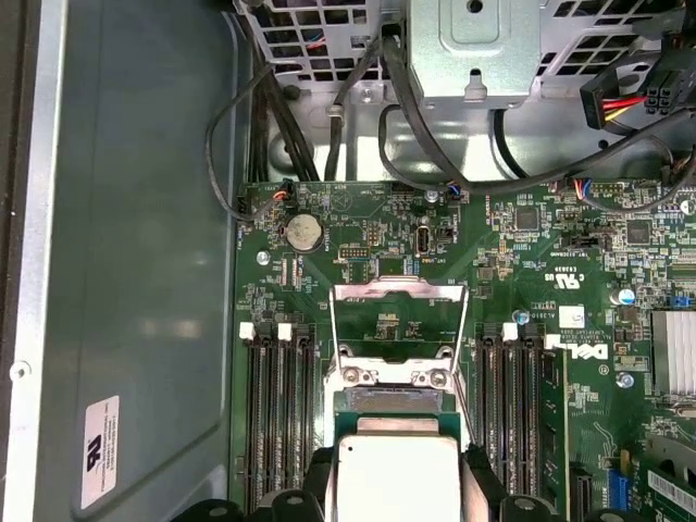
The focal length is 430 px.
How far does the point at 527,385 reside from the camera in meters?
0.23

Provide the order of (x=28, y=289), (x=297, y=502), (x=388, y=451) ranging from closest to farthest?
(x=28, y=289) < (x=297, y=502) < (x=388, y=451)

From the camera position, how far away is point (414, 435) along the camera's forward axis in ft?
0.50

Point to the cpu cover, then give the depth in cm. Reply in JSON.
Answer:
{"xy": [396, 286], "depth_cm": 18.5}

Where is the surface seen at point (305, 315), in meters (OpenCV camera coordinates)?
(-0.023, 0.027, 0.240)

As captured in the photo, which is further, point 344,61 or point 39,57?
point 344,61

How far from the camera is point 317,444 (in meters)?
0.23

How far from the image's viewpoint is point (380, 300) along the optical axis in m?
0.24

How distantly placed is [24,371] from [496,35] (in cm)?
18.1

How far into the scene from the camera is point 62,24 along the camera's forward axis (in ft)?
0.33

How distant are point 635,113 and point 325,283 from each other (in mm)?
192

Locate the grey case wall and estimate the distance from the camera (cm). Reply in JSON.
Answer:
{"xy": [141, 272], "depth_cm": 15.4}

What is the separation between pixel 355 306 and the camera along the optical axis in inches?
9.41

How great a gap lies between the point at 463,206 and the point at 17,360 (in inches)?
8.15

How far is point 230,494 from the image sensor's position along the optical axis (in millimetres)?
236

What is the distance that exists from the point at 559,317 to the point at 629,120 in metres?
0.11

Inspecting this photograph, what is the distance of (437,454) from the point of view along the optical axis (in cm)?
14.8

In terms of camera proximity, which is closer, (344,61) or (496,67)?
(496,67)

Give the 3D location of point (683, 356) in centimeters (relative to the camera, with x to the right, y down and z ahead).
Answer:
(17.1, 4.5, 21.6)
